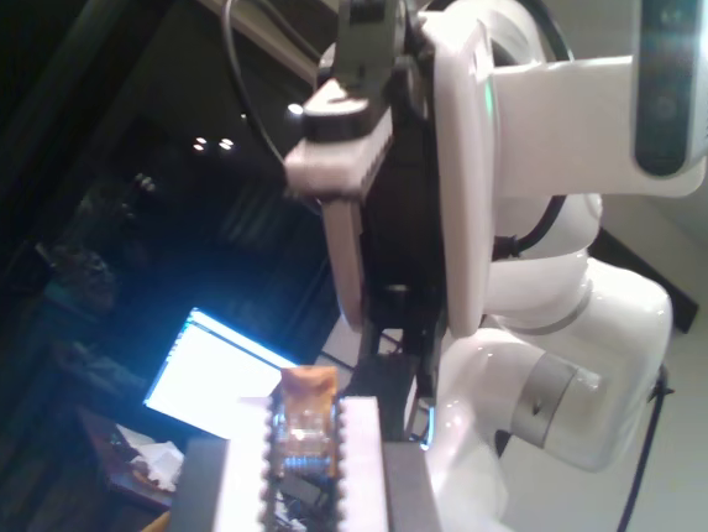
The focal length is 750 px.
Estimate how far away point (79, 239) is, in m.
2.953
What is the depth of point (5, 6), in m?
2.841
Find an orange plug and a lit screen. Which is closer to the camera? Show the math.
Orange plug: at (302, 423), depth ≈ 12.7 cm
Lit screen: at (216, 377), depth ≈ 220.4 cm
Compare the depths: 12.7 < 220.4
Closer to the camera: orange plug
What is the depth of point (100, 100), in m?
2.976
